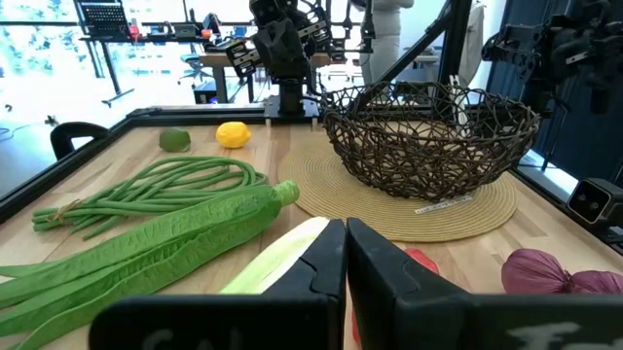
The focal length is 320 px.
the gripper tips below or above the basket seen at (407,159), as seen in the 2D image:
below
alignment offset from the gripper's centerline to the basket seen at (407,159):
4.1 in right, 2.2 in down
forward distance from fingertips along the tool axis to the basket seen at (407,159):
11.1 in
